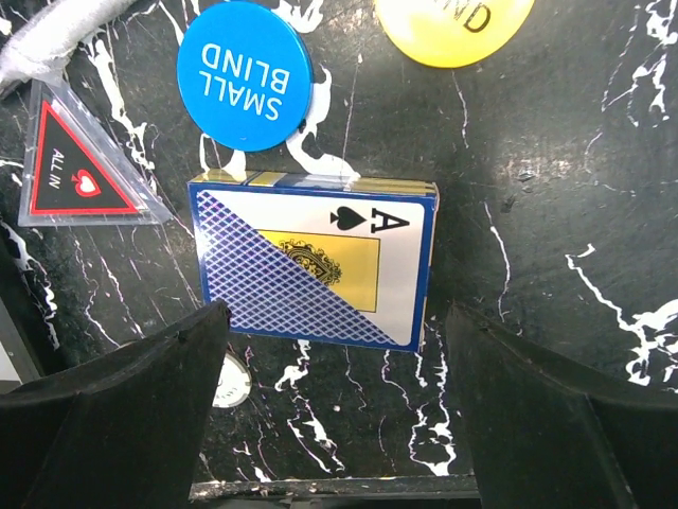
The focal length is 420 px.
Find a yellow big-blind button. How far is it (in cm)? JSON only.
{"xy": [439, 32], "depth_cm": 13.3}
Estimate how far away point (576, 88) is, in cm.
13.7
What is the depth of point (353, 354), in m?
0.199
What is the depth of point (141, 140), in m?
0.170
